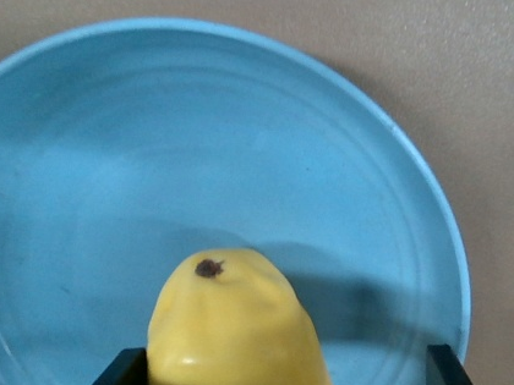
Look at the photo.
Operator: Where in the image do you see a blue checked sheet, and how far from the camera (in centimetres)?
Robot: I don't see the blue checked sheet anywhere in the frame.
Operator: Identify whether the end effector should move up or down in the wrist image to point at the light-blue plate at (173, 146).
Robot: Should be up.
